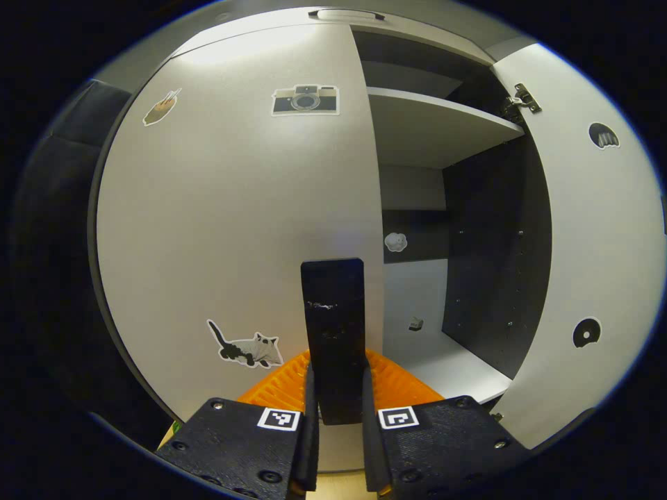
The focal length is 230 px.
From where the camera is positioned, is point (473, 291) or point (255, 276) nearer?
point (255, 276)

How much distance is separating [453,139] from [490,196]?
124 millimetres

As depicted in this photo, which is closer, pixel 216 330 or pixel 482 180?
pixel 216 330

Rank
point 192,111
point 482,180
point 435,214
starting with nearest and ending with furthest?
point 192,111
point 482,180
point 435,214

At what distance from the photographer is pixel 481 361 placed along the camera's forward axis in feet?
1.007

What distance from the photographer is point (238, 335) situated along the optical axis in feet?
0.450

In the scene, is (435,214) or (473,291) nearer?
(473,291)

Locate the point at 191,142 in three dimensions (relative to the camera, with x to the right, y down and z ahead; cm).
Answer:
(-10.6, -9.2, 12.2)

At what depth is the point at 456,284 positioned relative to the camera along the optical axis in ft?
1.393

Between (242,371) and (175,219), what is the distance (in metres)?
0.140

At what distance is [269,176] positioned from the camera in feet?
0.426

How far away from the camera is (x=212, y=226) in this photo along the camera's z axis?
129 millimetres

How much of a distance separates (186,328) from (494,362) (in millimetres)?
457

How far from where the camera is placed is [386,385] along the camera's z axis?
0.090 meters

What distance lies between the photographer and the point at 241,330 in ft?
0.449

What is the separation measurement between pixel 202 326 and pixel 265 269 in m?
0.073

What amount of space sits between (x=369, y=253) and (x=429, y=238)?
1.204 feet

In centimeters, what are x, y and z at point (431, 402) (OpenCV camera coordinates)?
(3.9, 6.8, 6.2)

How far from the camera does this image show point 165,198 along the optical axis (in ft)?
0.406

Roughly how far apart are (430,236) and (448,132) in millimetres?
267

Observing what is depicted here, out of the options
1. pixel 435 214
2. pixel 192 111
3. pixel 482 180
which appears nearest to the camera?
pixel 192 111

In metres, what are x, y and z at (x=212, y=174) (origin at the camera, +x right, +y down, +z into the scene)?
(-0.082, -0.058, 0.126)

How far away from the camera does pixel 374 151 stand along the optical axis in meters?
0.134
